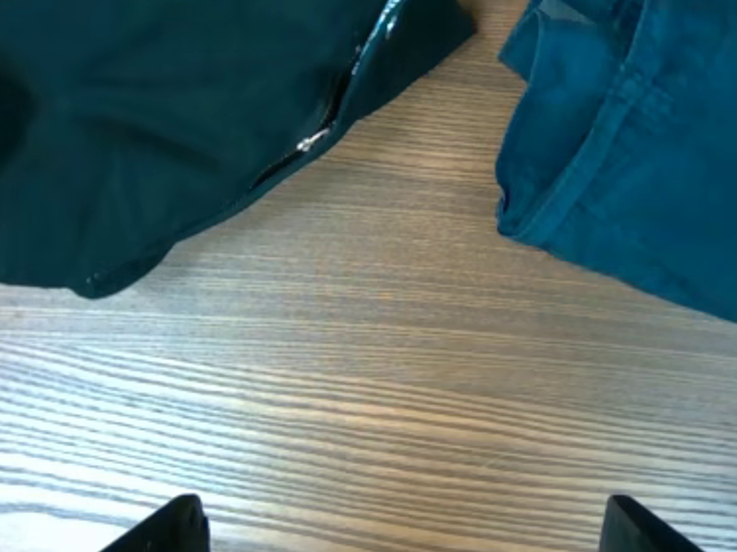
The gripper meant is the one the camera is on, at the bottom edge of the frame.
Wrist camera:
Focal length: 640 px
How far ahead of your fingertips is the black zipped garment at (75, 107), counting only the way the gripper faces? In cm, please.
20.3 cm along the approach axis.

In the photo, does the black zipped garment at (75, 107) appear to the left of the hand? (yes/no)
yes

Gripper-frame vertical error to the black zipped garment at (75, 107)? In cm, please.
Approximately 2.9 cm up.

